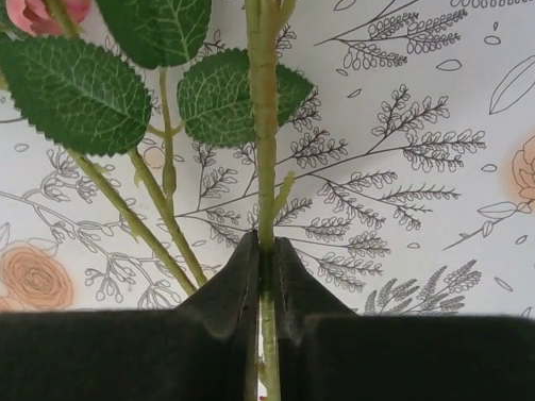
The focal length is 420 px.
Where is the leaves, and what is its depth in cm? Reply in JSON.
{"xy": [74, 92], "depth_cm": 10.8}
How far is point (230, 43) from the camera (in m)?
0.137
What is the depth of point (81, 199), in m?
0.175
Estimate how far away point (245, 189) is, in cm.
15.8
